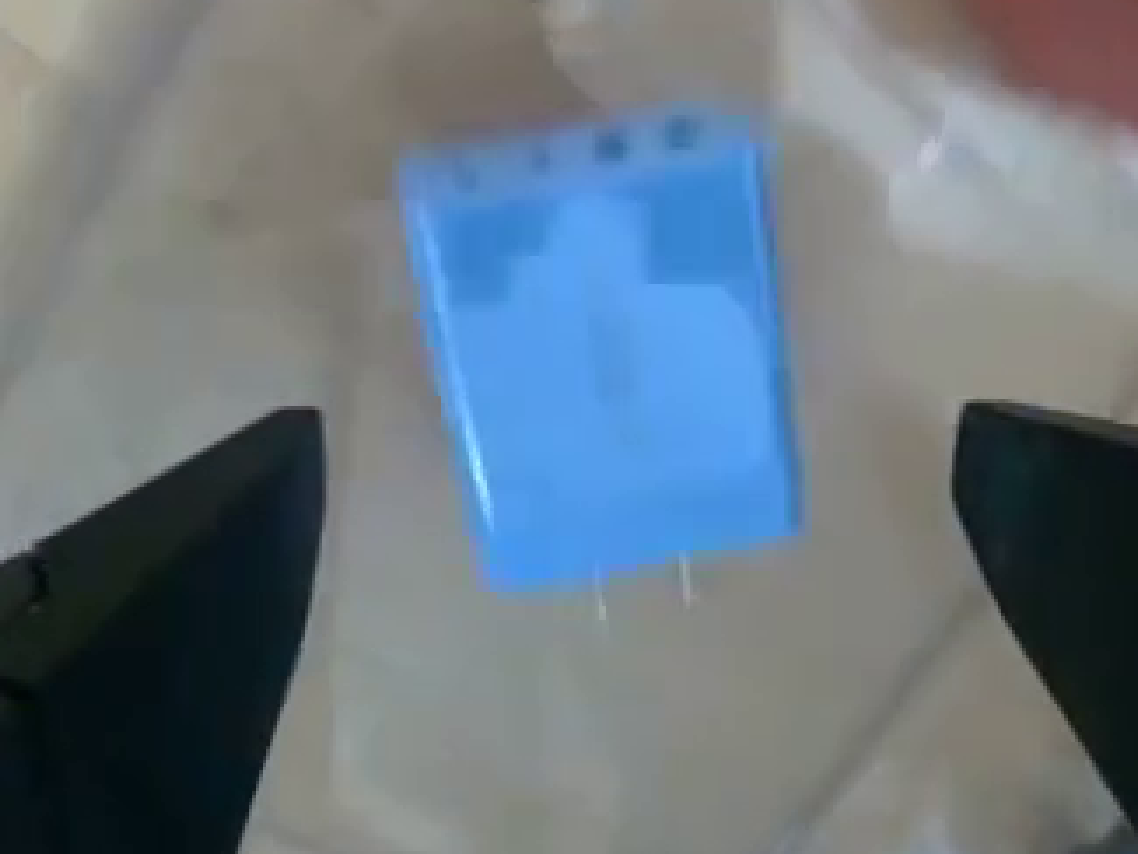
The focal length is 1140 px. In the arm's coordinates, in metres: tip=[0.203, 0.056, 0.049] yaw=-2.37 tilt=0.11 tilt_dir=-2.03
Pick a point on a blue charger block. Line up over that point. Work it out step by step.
Blue charger block: pixel (590, 232)
Going straight down, the gripper lands at: (610, 337)
Offset right in the image ≈ -0.002 m
Offset up in the image ≈ 0.013 m
Image right, in the arm's axes = (cos(yaw), sin(yaw)) = (cos(-2.37), sin(-2.37)) = (-0.717, -0.697)
Image up, in the arm's axes = (-sin(yaw), cos(yaw)) = (0.697, -0.717)
Move = offset right * image right + offset up * image up = -0.002 * (-0.717, -0.697) + 0.013 * (0.697, -0.717) = (0.010, -0.008) m
New position = tip + move = (0.203, 0.056) + (0.010, -0.008) = (0.213, 0.048) m
Length of the move = sqrt(0.010^2 + (-0.008)^2) = 0.013 m
Lined up to begin with (within 0.02 m)? 0.013 < 0.02, so yes
